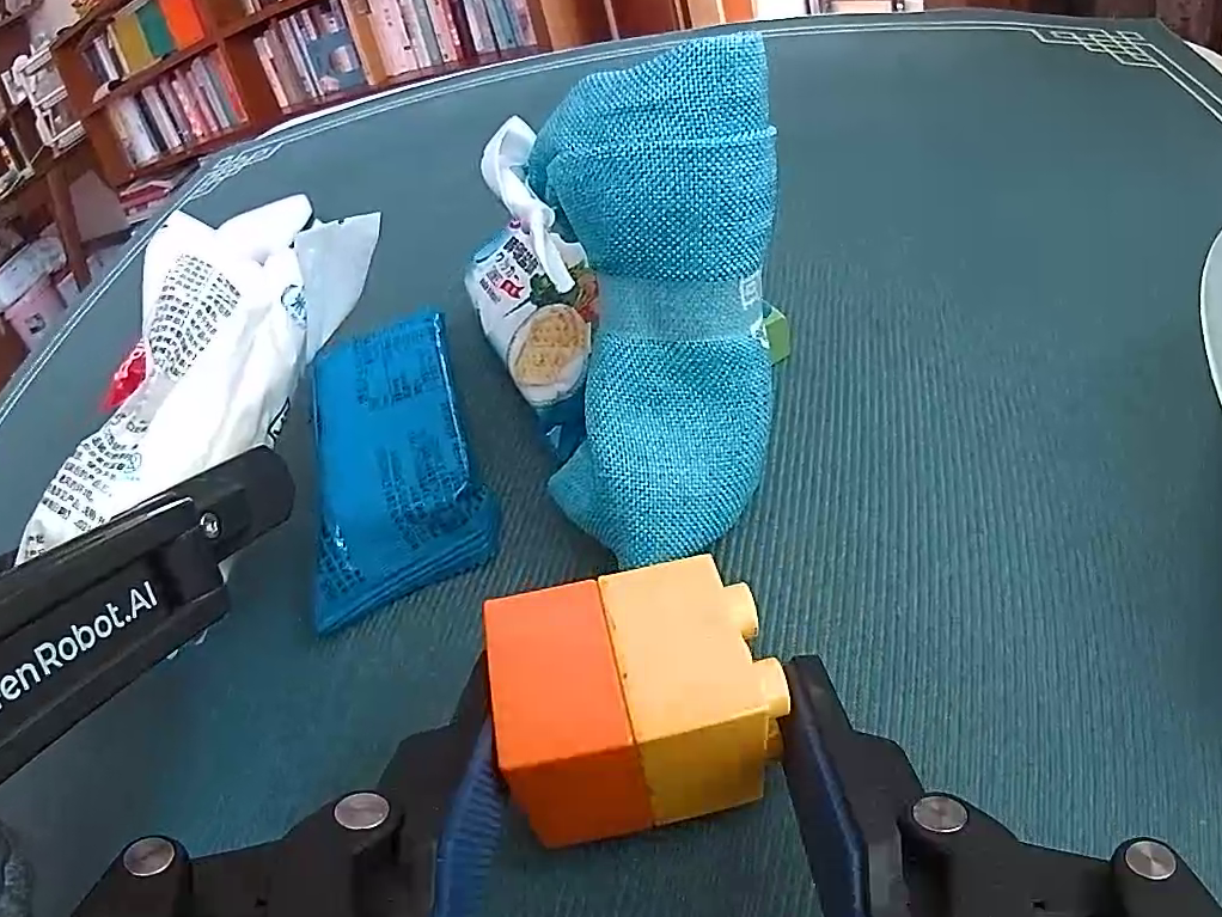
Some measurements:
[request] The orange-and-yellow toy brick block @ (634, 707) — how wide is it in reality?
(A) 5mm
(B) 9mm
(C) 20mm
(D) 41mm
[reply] D
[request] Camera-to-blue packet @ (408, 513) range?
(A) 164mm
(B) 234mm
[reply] A
